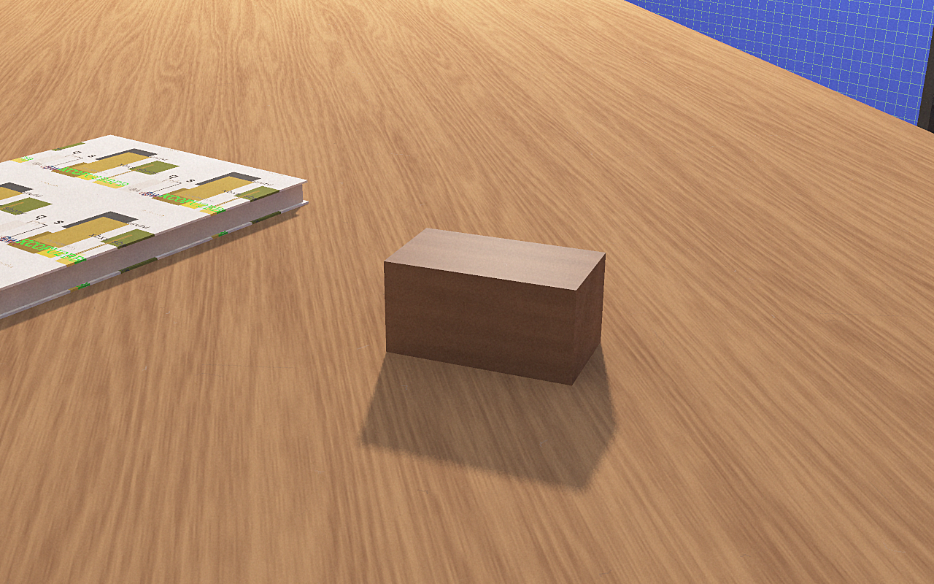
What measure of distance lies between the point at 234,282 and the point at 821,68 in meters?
2.711

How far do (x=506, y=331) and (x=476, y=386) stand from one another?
0.78 inches

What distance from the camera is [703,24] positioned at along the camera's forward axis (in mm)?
3160

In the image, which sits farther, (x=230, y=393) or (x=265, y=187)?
(x=265, y=187)

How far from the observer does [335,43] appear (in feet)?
2.941

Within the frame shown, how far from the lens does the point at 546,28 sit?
0.967 metres

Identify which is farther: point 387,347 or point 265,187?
point 265,187

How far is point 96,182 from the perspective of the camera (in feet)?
1.647

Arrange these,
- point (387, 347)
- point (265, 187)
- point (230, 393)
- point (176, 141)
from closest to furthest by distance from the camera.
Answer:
point (230, 393)
point (387, 347)
point (265, 187)
point (176, 141)

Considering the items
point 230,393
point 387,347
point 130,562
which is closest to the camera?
point 130,562

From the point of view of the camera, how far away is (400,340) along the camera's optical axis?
0.361 m

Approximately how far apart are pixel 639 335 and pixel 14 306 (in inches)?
8.84

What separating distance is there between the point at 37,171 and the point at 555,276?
297 millimetres

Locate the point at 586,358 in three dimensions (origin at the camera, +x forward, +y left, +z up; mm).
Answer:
(356, -39, -22)

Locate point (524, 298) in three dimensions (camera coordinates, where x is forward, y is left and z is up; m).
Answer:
(0.338, -0.018, -0.002)

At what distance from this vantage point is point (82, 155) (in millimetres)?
542

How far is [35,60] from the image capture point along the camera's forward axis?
82.3cm

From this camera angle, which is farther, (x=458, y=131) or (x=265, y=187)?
(x=458, y=131)

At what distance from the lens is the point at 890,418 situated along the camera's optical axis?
12.78 inches

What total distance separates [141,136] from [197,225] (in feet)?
0.616

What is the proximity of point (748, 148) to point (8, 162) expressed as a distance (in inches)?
15.23

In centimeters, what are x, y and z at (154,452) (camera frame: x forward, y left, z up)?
(30.5, 8.8, -4.5)

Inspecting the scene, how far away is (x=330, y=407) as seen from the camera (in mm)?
329
